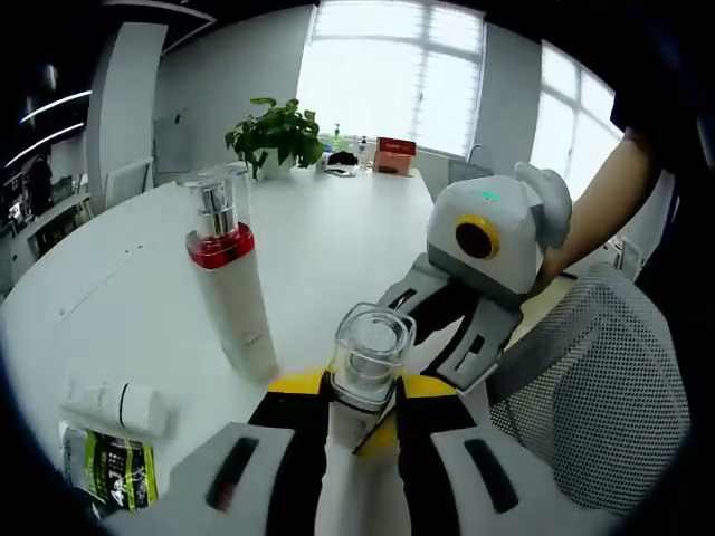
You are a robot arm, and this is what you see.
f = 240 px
the depth at the spot at pixel 439,398? Answer in a sentence. That's 7.9 cm.
the depth at the spot at pixel 302,105? Answer in a sentence. That's 194.6 cm.
the depth at the spot at pixel 397,267? Answer in a sentence. That's 37.0 cm.
the depth at the spot at pixel 455,252? Answer in a sentence. That's 14.0 cm.
the depth at the spot at pixel 205,108? Answer in a sentence. That's 188.8 cm.
the depth at the spot at pixel 426,347? Answer in a sentence. That's 23.5 cm.
If I'm looking through this camera, how far away is the spot at pixel 418,209? Answer in a sentence. I'd say 67.1 cm.
